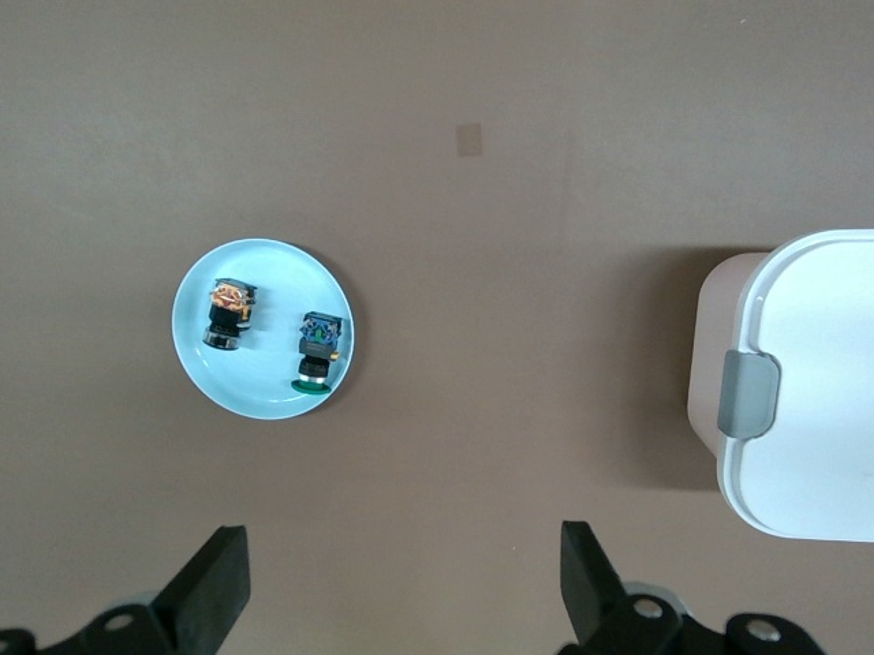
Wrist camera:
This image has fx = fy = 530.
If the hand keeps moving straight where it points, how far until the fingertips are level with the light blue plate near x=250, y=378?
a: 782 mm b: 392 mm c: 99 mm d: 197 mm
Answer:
b
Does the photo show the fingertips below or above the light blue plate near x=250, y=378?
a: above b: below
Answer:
b
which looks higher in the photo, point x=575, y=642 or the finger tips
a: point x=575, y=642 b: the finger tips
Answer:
b
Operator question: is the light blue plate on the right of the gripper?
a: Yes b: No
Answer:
b
